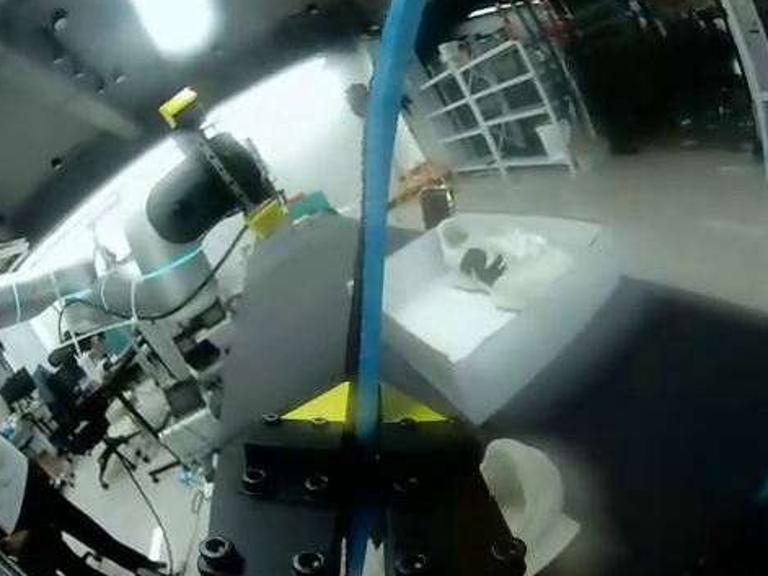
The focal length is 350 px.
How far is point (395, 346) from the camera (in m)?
0.55
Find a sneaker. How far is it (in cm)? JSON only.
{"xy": [512, 266], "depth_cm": 48.5}
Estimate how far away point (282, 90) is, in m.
4.24
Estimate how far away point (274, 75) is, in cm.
416.1
